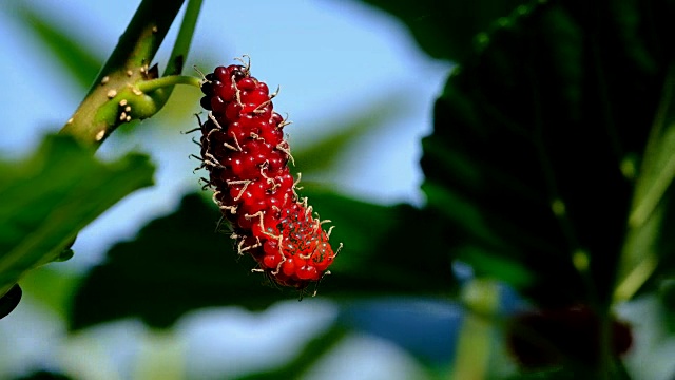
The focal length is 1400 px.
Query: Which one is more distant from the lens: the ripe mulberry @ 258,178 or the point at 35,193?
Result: ripe mulberry @ 258,178
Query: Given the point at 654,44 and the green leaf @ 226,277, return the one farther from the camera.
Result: green leaf @ 226,277
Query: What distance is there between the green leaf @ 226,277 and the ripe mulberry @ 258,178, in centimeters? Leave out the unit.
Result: 8.9
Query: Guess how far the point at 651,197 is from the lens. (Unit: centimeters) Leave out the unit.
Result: 23.8
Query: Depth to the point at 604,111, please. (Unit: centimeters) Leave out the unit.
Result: 22.9
